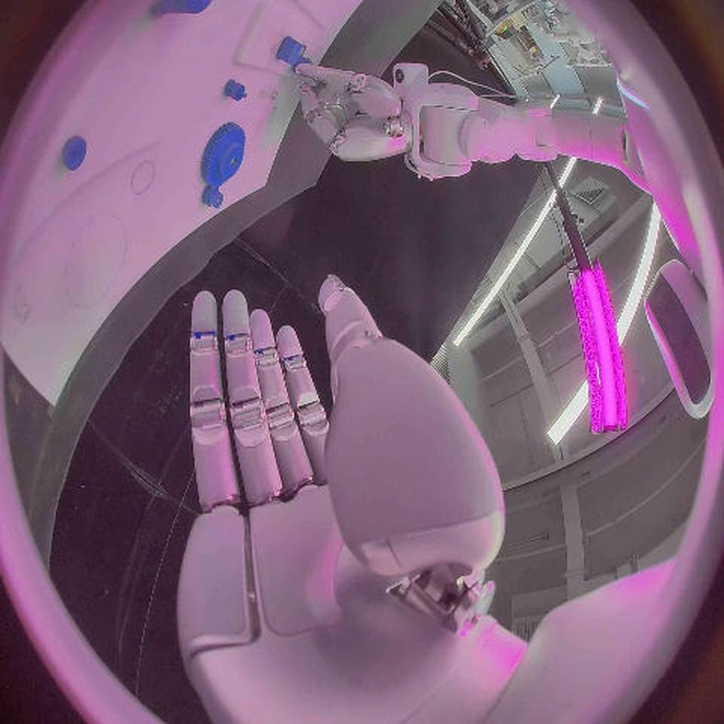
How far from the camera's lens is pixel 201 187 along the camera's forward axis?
158 mm

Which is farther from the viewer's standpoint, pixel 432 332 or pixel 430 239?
pixel 432 332

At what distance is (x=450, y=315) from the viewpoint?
1.306 metres

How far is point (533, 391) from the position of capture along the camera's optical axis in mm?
2004

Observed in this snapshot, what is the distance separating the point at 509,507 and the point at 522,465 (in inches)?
23.82

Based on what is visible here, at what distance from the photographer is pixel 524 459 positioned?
5.698 feet

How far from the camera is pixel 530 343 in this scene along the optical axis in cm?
184.4

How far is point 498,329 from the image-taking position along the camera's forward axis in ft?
7.588

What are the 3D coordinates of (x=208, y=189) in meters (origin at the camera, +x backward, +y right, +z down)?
(-0.166, -0.169, -0.160)

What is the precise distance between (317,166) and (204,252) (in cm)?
46.5

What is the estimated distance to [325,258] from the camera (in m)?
0.976

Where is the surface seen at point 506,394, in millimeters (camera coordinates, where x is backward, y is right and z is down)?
(-2234, 1987, 346)

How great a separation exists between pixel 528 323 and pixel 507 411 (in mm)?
1036

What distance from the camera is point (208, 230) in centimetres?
23.2

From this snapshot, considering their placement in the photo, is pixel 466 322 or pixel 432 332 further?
pixel 466 322

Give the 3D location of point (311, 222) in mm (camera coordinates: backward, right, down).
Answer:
(-871, -208, -532)

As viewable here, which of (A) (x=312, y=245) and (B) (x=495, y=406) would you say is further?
(B) (x=495, y=406)

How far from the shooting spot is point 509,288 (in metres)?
2.384

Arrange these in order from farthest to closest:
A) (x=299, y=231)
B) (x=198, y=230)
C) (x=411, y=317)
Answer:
1. (x=411, y=317)
2. (x=299, y=231)
3. (x=198, y=230)

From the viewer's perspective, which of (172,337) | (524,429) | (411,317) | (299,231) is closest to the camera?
(172,337)

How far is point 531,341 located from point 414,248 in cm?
192.5

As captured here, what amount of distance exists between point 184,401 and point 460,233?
1.510 meters

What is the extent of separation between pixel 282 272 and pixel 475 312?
7.245ft
